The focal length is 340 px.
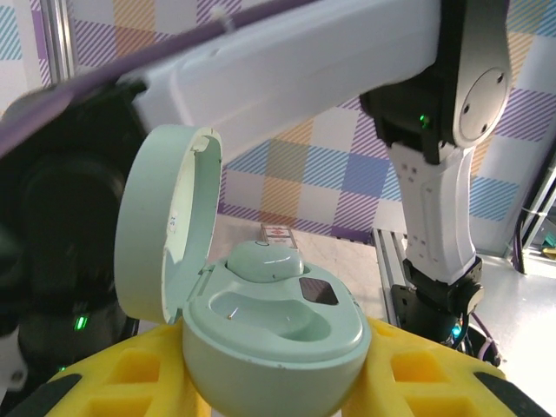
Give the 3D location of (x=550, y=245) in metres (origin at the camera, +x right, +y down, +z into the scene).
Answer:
(0.647, 0.083, 0.787)

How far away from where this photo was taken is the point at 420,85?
0.232m

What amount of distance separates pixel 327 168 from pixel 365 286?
0.278 m

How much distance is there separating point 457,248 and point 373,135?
38.9cm

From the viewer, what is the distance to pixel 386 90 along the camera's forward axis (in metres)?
0.260

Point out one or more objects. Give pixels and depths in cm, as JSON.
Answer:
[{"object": "pale green charging case", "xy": [276, 347], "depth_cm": 5.8}]

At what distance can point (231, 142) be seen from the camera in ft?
0.550

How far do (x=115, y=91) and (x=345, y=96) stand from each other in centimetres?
12.3

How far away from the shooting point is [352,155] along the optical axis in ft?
2.388

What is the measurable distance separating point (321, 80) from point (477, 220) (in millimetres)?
705

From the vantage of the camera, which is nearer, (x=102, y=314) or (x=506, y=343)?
(x=102, y=314)

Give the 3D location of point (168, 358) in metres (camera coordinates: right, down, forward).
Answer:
(-0.021, 0.030, 0.068)

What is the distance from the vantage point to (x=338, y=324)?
0.068 meters

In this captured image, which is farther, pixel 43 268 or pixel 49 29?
pixel 49 29

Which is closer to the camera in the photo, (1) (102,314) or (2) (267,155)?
(1) (102,314)

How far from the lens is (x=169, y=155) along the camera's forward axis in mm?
66

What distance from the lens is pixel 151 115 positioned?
140 mm

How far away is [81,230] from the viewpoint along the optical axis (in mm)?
129
